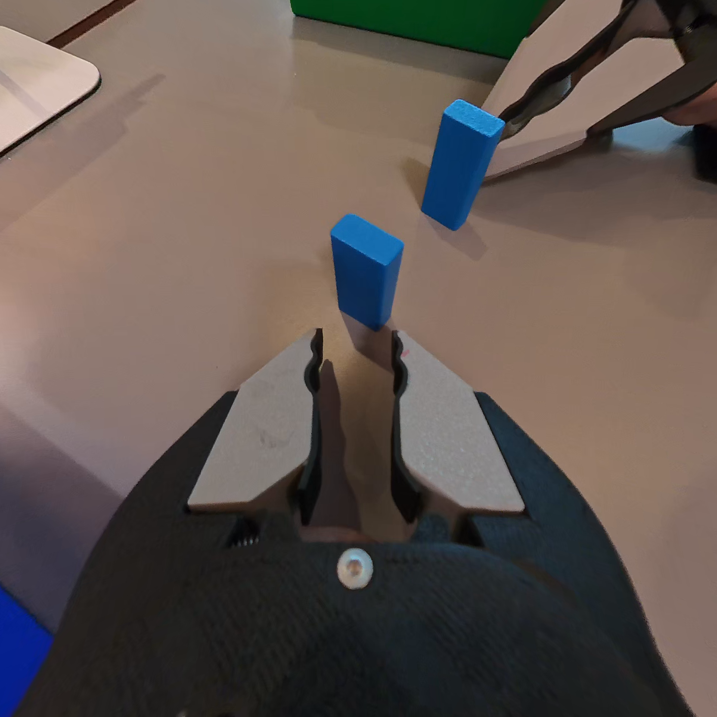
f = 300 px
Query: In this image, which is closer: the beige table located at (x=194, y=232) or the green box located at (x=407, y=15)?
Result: The beige table
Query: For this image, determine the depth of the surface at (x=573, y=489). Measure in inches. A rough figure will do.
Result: 3 inches
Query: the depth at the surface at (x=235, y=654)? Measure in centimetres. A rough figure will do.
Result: 4 centimetres
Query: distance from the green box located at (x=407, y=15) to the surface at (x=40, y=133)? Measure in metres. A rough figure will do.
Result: 0.32 metres
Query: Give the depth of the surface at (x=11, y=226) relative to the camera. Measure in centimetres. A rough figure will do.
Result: 20 centimetres
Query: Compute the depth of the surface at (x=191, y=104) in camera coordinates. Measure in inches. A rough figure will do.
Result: 10 inches
